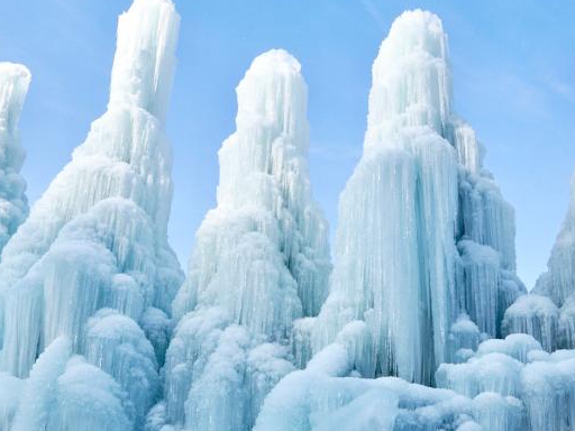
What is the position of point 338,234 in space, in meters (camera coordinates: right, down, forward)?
(1.09, 0.39, 15.93)

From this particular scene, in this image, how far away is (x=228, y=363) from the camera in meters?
15.6

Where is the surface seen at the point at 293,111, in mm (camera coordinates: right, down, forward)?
(170, -2789, 20060)

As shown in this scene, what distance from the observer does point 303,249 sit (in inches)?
724

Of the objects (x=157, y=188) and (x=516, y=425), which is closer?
(x=516, y=425)

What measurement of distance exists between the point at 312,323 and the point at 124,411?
4191mm

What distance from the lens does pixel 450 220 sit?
15622mm

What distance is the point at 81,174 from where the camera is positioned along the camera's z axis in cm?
1840

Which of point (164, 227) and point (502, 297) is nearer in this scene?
point (502, 297)

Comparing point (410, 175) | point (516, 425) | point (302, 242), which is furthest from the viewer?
point (302, 242)

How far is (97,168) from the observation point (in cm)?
1842

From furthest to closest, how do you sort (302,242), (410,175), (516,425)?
(302,242) > (410,175) > (516,425)

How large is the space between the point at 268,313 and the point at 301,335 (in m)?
0.85

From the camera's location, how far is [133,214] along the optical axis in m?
17.9

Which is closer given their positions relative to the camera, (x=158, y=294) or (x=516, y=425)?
(x=516, y=425)

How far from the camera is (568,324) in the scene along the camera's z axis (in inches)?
592

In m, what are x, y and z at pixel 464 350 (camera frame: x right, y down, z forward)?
(3.45, 2.63, 14.59)

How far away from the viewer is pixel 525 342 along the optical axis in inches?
561

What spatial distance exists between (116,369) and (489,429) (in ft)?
24.7

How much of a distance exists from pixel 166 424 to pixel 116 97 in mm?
8796

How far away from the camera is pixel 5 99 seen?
23197mm

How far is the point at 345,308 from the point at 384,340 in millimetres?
1058

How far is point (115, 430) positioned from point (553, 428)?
26.6 feet
